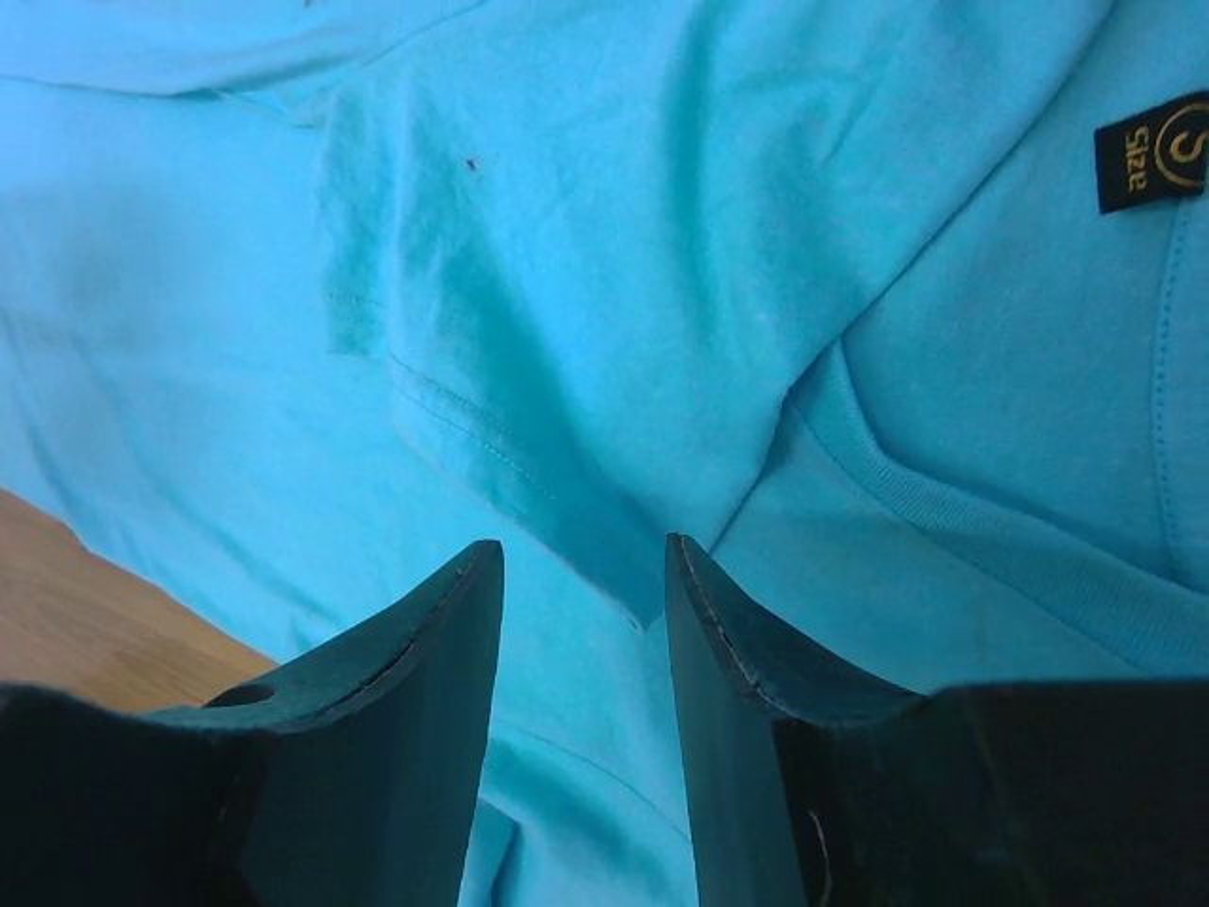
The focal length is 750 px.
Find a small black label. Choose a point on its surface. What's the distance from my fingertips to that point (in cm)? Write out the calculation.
Where the fingertips would meet: at (582, 555), depth: about 14.9 cm
Small black label: at (1153, 155), depth: about 12.3 cm
Forward = object depth - fingertip depth = 12.3 - 14.9 = -2.6 cm
Right of the fingertips: about 9.6 cm
Down from the fingertips: about -7.0 cm
Straight-line distance = sqrt(forward^2 + right^2 + down^2) = sqrt((-2.6)^2 + 9.6^2 + (-7.0)^2) = 12.2 cm
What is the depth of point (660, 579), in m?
0.19
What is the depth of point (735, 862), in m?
0.07
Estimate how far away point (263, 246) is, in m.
0.28
